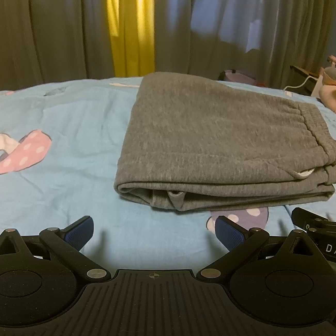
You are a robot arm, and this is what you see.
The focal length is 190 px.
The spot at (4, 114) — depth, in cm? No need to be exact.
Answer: ~32cm
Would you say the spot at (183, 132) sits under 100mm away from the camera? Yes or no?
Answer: no
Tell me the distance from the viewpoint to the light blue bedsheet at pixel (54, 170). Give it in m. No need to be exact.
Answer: ~0.23m
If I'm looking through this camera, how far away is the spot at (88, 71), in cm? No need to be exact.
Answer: ~102cm
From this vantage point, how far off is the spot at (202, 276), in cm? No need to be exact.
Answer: ~6cm
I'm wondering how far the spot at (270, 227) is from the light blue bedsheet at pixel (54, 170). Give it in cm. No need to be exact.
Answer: ~28cm
